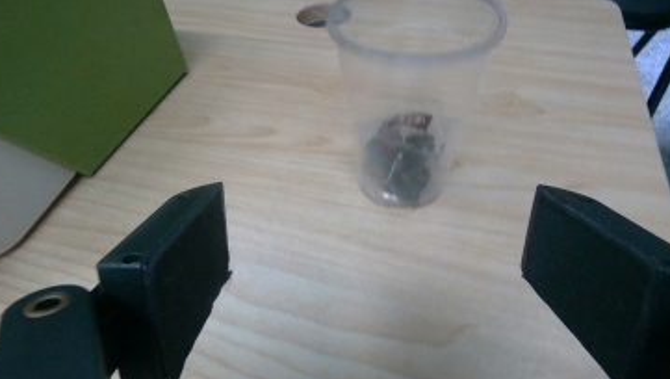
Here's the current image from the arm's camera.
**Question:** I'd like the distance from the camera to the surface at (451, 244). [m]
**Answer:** Roughly 0.196 metres.

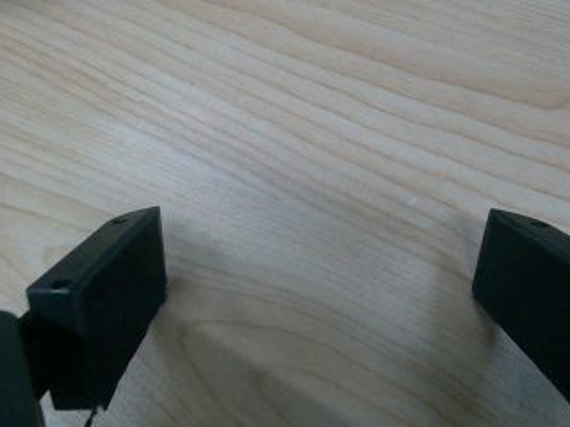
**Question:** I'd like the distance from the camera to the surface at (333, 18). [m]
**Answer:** Roughly 0.151 metres.

